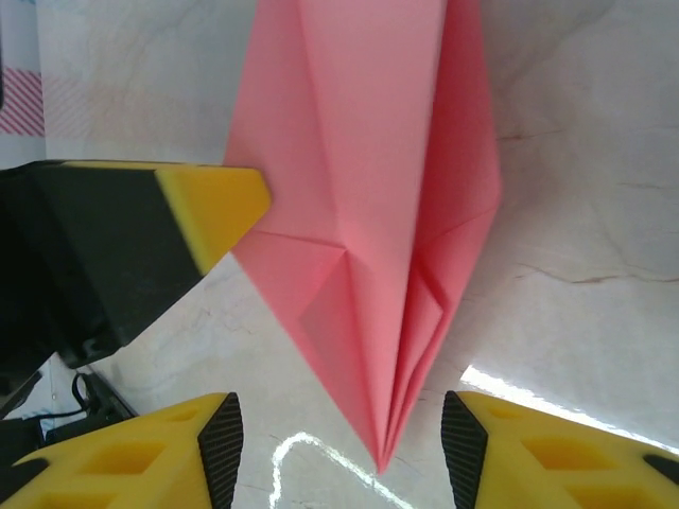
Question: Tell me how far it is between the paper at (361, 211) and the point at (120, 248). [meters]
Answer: 0.078 meters

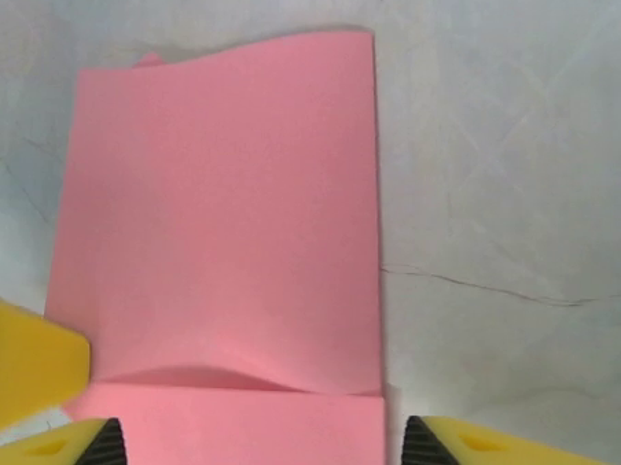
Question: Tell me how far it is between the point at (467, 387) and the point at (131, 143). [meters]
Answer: 0.126 meters

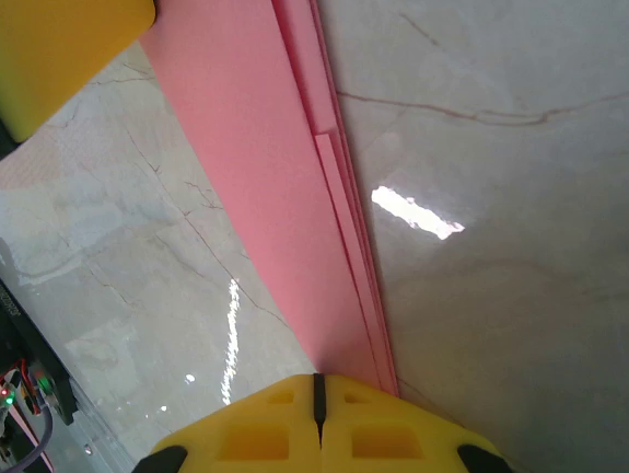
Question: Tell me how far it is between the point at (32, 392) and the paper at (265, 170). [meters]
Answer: 0.389 meters

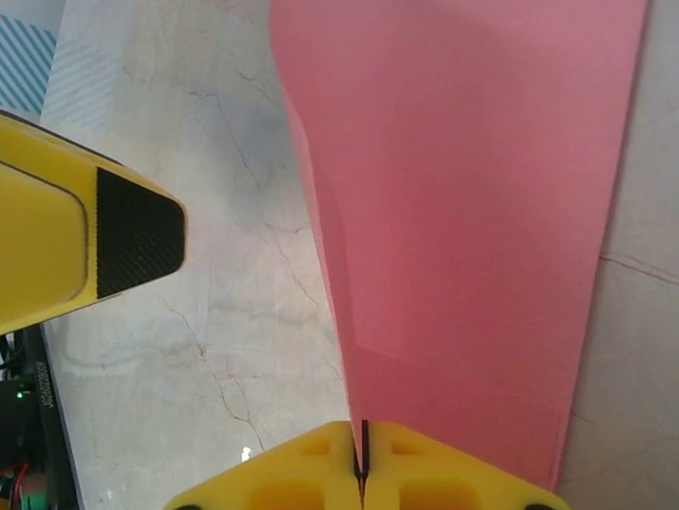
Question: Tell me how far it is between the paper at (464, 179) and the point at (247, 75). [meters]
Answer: 0.114 meters

